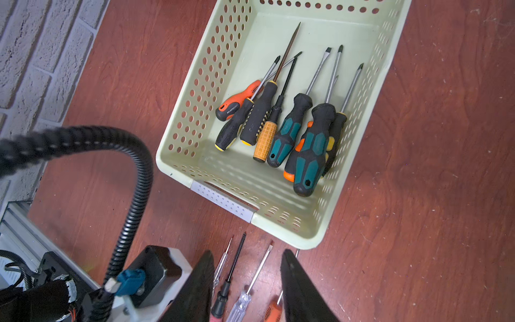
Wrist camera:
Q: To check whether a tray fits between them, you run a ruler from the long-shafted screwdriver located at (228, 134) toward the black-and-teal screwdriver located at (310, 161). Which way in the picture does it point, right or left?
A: right
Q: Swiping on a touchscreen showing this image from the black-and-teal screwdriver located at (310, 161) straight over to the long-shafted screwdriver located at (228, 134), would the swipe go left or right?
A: left
